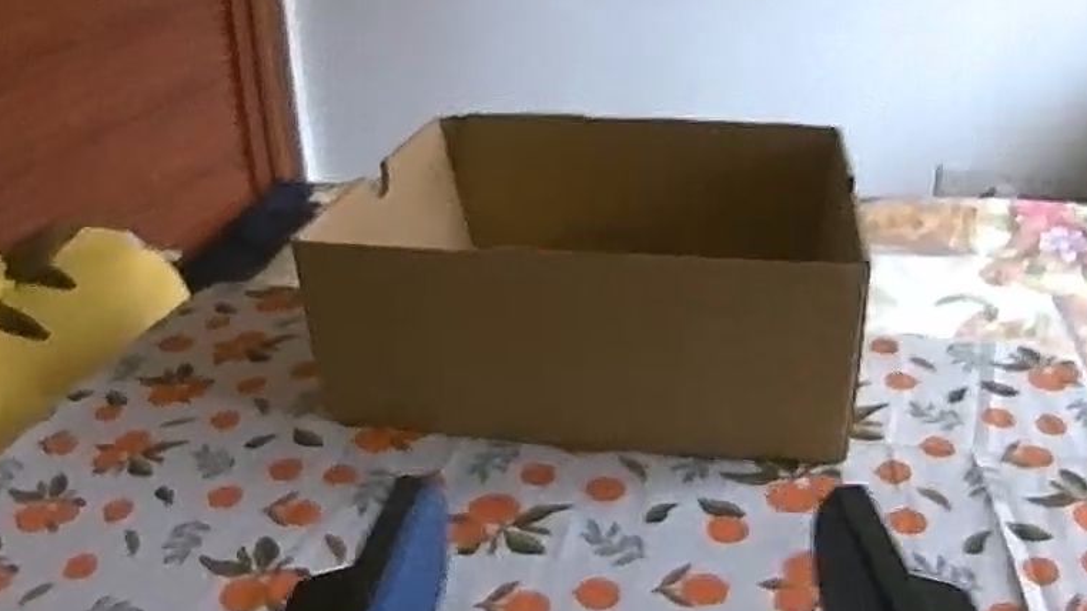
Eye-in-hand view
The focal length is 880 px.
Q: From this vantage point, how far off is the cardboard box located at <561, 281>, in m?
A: About 0.430 meters.
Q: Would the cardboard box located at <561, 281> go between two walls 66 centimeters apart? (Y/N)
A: Y.
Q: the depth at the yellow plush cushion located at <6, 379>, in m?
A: About 0.643 meters.
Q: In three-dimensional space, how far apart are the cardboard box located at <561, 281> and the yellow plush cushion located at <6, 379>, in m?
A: About 0.575 meters.
